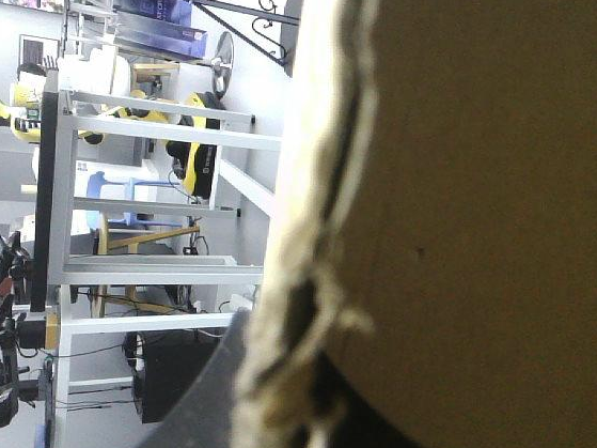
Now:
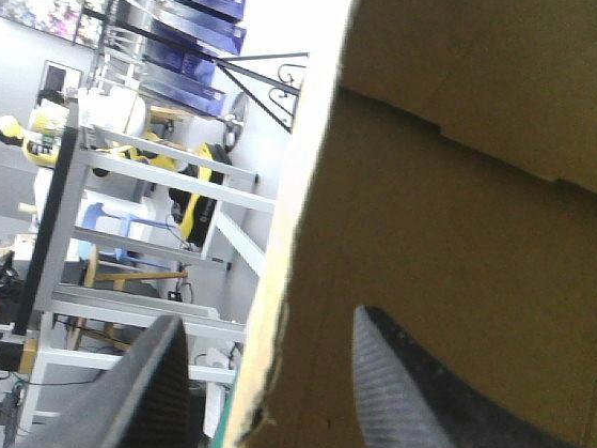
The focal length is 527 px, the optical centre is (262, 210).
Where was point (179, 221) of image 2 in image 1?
[183, 177]
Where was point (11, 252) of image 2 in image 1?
[17, 233]
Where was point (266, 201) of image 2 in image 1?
[267, 139]
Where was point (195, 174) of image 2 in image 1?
[191, 124]
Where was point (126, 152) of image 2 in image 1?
[116, 113]
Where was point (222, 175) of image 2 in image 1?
[218, 122]
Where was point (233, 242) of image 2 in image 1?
[239, 187]
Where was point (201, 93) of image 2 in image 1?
[180, 36]
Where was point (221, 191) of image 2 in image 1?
[220, 136]
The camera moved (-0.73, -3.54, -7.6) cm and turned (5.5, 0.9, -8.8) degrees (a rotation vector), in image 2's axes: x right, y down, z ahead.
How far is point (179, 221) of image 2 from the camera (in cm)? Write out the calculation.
Same point in image 1: (183, 177)
Lens distortion: small
With the camera's turn undone = (183, 177) rotated by (-5.5, -0.9, 8.8) degrees = (177, 215)
Parallax in y = 215 - 221 = -6 px, too small to triangulate
Estimated depth: about 341.8 cm
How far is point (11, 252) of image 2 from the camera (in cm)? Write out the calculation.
Same point in image 1: (17, 233)
Lens distortion: small
With the camera's turn undone = (17, 233) rotated by (-5.5, -0.9, 8.8) degrees = (1, 245)
Parallax in x = 1 - 11 = -10 px
Pixels from centre = 1 - 262 = -261 px
Depth = (focal length * move right - pixels from centre * move ahead) / parallax = (527 * (-0.73) - (-261) * (-7.6)) / (-10) = (-384.71 - 1983.6) / (-10) = -2368.31 / (-10) = 236.8 cm
